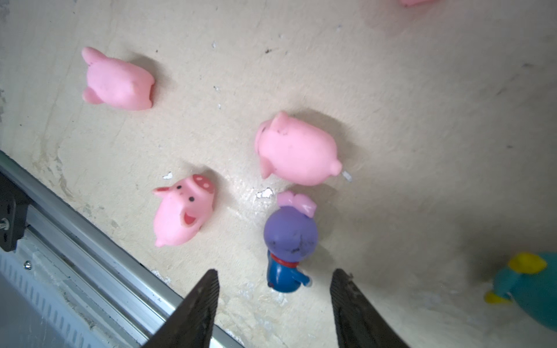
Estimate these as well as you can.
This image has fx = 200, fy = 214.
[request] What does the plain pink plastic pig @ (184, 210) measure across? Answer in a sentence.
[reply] It's about 34 millimetres across.
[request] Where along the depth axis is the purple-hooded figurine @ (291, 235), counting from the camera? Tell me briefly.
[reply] Around 100 millimetres.
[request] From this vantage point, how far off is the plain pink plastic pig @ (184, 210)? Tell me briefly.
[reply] 119 millimetres.
